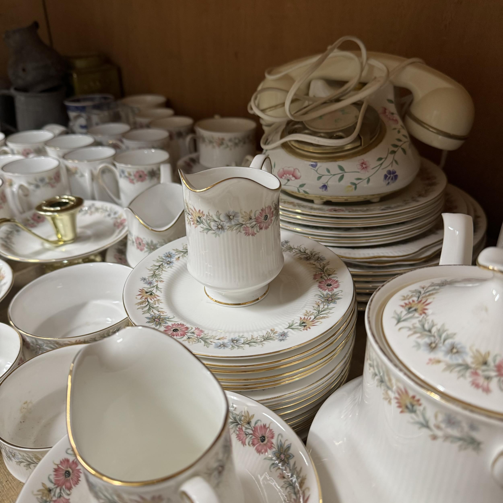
the ceramic floral telephone z-depth (millimeters): 642
the telephone handset depth estimate (millimeters): 654
the point at (x=222, y=92) z-depth (millimeters): 903
the china sugar bowl at (x=71, y=306) camera distance (millimeters): 668
distance camera to the point at (x=272, y=370) (millimeters): 509
the point at (x=182, y=421) depth (from camera) (millimeters): 471
